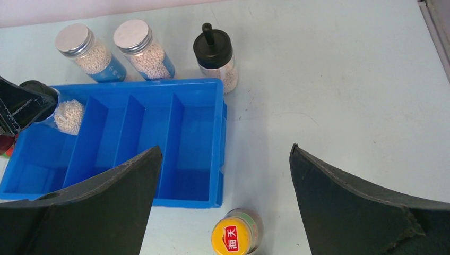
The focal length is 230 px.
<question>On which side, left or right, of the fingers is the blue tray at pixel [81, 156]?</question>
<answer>Left</answer>
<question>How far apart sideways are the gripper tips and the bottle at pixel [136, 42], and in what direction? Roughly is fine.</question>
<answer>130 mm to the left</answer>
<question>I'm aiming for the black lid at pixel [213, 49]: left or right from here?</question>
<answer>Left</answer>
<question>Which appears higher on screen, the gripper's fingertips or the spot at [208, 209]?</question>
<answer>The gripper's fingertips</answer>
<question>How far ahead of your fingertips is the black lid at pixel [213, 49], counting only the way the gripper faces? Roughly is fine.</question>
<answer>237 mm</answer>
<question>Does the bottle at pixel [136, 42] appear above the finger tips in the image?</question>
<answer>Yes</answer>
